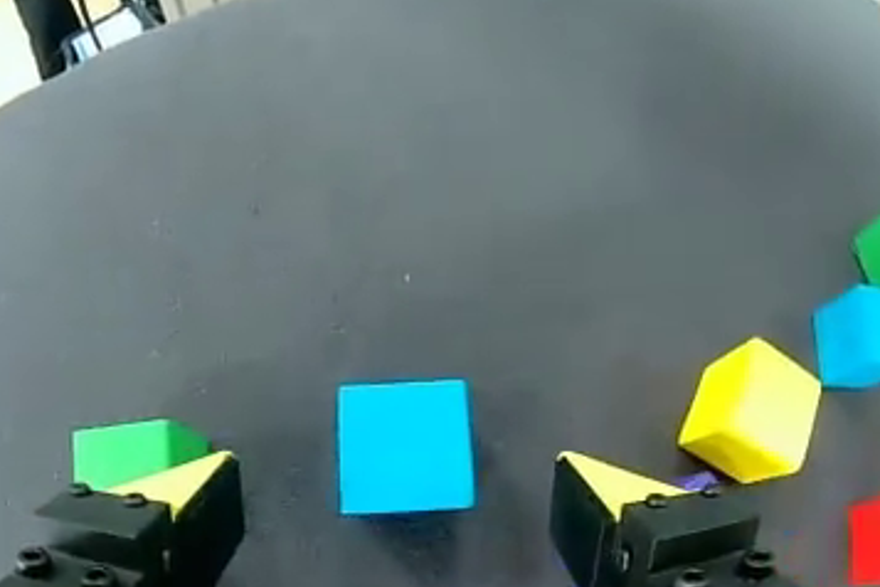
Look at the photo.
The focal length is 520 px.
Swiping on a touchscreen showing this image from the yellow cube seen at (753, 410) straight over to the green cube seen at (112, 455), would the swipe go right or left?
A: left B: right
A
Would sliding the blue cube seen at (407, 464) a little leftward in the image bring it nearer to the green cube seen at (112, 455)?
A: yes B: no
A
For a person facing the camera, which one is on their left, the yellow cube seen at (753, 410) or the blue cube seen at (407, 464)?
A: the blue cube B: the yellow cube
B
